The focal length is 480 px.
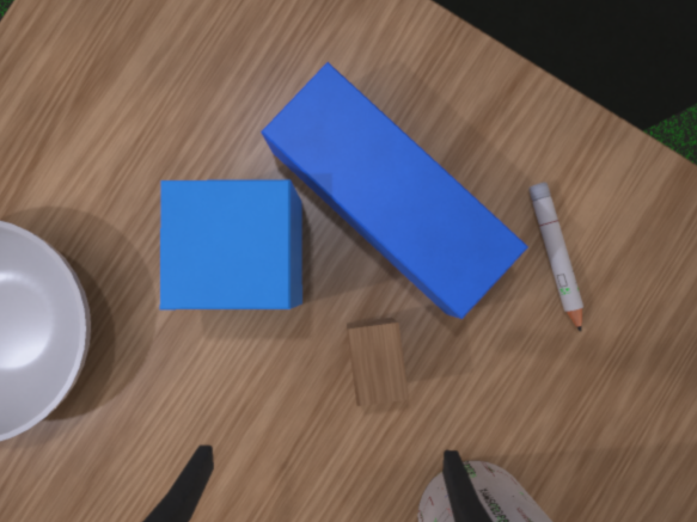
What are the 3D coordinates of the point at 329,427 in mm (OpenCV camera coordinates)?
(-11, 99, 287)

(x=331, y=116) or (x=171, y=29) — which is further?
(x=171, y=29)

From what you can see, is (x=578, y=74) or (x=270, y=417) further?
(x=578, y=74)

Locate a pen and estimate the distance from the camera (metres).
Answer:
[557,252], 0.282 metres

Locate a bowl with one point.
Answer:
[19,330]

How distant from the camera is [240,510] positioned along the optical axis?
0.934 feet

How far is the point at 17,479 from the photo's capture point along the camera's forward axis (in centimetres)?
28.5

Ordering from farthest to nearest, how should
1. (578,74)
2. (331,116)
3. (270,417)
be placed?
(578,74), (270,417), (331,116)

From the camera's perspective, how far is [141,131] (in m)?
0.30

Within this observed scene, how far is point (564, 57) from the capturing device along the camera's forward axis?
764 mm

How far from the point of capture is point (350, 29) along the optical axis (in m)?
0.30

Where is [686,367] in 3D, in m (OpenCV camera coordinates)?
(0.204, 0.064, 0.290)

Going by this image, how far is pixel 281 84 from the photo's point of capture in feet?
0.98

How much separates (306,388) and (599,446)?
179 millimetres

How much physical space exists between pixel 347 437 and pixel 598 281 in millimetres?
178

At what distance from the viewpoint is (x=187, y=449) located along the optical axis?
28.6 centimetres

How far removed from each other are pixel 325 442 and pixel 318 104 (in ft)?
0.63

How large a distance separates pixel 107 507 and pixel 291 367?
0.14 meters

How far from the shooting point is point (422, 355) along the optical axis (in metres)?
0.29

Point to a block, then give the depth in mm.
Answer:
[231,245], 230 mm
